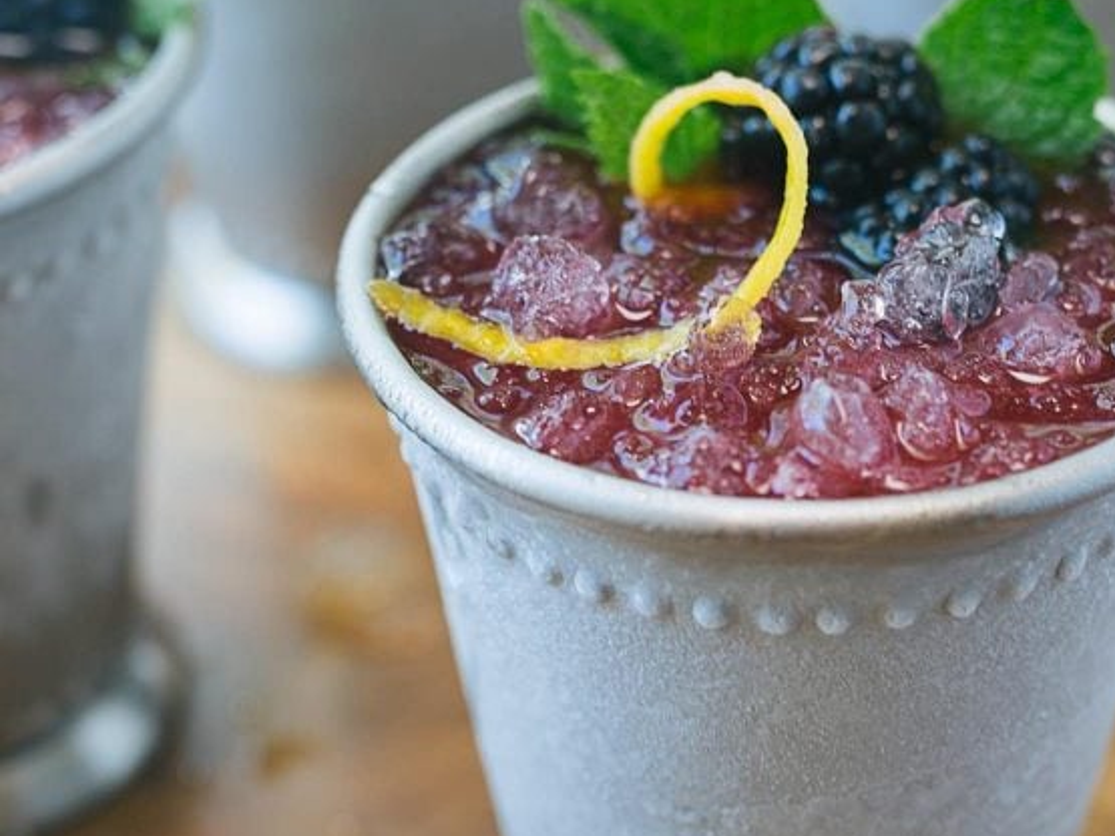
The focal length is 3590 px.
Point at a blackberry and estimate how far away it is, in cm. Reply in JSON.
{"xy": [842, 115], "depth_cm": 33.9}
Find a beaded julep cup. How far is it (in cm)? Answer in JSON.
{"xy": [792, 744], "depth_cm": 32.8}
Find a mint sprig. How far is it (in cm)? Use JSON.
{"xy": [649, 9], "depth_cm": 35.8}
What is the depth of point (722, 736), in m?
0.33
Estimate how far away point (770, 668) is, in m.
0.32
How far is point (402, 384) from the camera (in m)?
0.32
